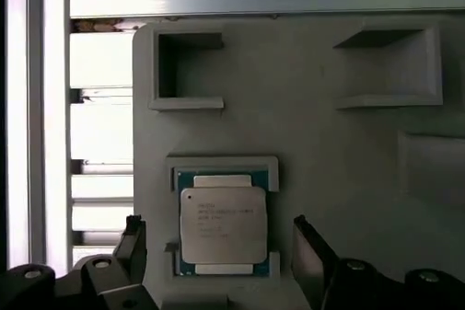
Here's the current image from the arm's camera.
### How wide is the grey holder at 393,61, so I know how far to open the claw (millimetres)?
46 mm

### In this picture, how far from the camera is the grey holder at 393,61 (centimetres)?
18.4 cm

